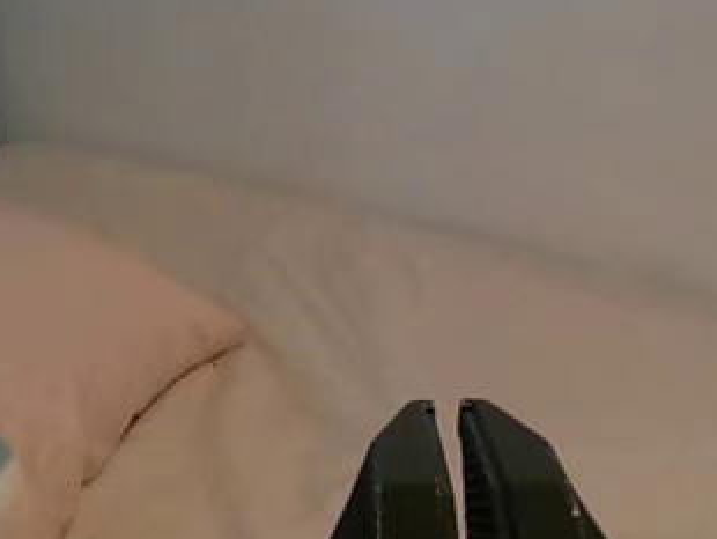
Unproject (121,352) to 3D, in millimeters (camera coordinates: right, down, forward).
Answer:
(-157, 56, 623)

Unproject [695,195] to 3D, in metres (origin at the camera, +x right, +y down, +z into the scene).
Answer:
(0.305, -0.067, 0.850)

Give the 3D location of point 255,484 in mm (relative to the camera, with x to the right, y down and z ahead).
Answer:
(-68, 143, 619)

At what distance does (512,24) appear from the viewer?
2.762 feet

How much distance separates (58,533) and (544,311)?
0.464 m

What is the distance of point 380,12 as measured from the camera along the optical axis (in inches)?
34.35

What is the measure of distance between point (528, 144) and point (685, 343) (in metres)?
0.230

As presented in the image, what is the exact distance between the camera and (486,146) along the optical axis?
0.891 metres

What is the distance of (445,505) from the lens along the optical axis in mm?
82

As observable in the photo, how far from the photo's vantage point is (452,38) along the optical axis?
86.2cm

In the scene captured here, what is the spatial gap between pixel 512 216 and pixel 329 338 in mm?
244

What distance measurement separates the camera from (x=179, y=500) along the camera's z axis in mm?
598

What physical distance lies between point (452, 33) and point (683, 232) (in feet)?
0.919

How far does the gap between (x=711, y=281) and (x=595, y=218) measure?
4.82 inches

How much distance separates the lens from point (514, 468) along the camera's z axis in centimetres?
8.8

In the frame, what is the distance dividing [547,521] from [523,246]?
33.43 inches

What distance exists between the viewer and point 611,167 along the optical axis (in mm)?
863

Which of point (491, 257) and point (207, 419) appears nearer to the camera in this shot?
point (207, 419)

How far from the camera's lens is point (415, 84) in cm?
88.9
